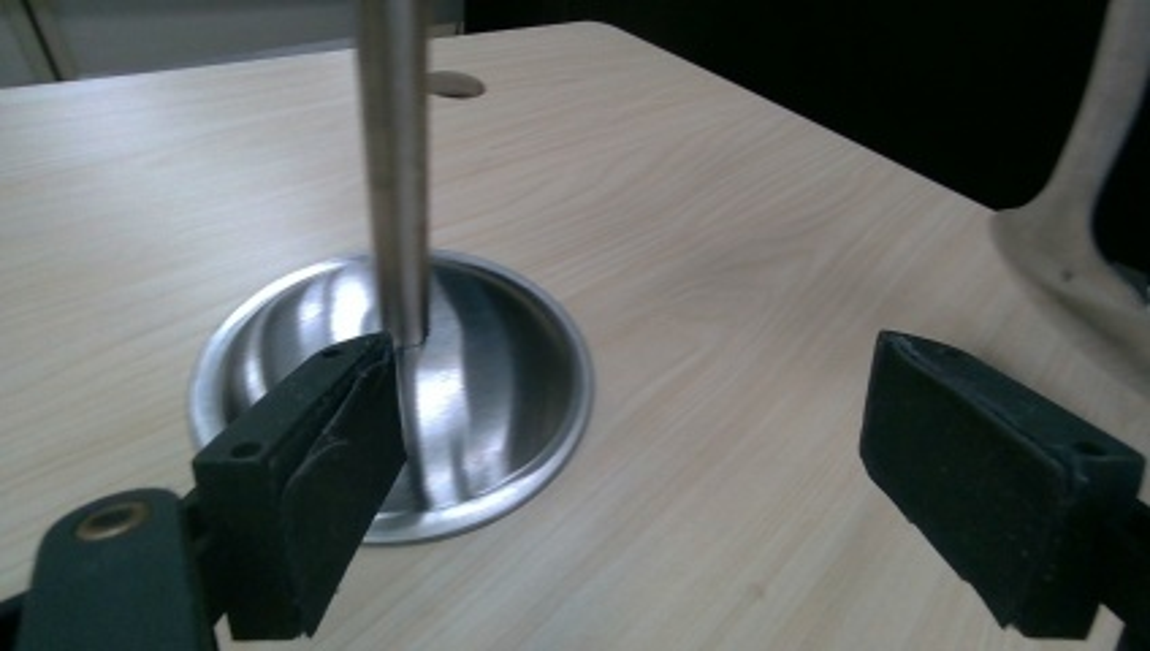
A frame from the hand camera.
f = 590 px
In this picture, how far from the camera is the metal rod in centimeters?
13.9 centimeters
